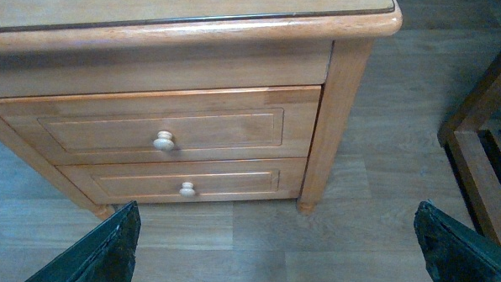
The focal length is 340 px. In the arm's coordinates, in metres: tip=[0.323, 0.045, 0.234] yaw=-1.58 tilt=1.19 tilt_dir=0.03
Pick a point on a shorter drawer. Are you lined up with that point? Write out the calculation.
Shorter drawer: at (185, 179)
Spot straight below the gripper: below the image
Offset right in the image ≈ -0.126 m
Offset up in the image ≈ 0.225 m
Image right, in the arm's axes = (cos(yaw), sin(yaw)) = (cos(-1.58), sin(-1.58)) = (-0.009, -1.000)
Image up, in the arm's axes = (-sin(yaw), cos(yaw)) = (1.000, -0.009)
Move = offset right × image right + offset up × image up = -0.126 × (-0.009, -1.000) + 0.225 × (1.000, -0.009) = (0.226, 0.124) m
Goal = tip + move = (0.323, 0.045) + (0.226, 0.124) = (0.549, 0.169) m
Length of the move = √(0.226² + 0.124²) = 0.258 m
Lined up (within 0.02 m)? 0.258 ≥ 0.02, so no
